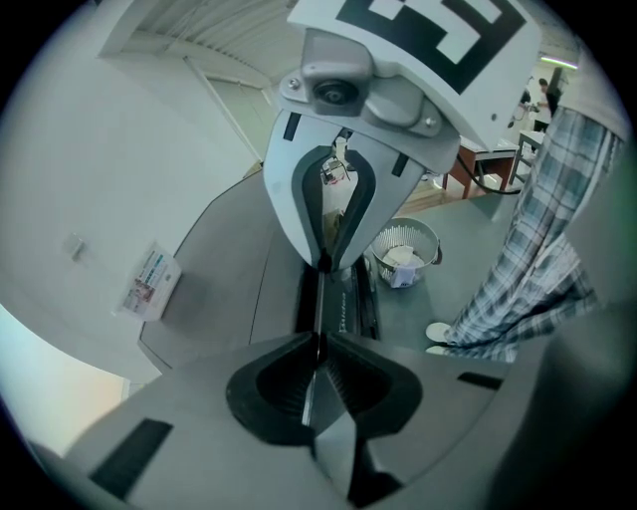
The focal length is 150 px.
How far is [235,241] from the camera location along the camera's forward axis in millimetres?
231

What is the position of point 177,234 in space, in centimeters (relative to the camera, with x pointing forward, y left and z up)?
(69.7, 81.9, 13.7)

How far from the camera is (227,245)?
0.236m

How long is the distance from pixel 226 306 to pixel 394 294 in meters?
0.958

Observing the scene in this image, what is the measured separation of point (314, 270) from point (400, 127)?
135mm

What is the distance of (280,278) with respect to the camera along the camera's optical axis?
145 mm

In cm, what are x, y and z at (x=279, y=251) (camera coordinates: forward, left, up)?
(16.8, 4.2, 0.7)

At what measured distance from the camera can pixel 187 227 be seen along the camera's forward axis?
0.771 meters

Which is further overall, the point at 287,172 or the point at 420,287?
the point at 420,287

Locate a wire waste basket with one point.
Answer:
[405, 249]

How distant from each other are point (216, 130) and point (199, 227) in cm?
156.8

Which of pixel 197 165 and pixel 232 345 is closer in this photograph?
pixel 232 345

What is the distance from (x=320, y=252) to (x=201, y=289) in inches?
7.90

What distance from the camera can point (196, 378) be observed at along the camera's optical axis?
3.2 centimetres

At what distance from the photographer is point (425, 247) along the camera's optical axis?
77.2cm

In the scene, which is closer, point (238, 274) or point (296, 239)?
point (296, 239)

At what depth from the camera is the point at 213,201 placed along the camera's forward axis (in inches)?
21.55

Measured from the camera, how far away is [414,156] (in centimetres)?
8.2
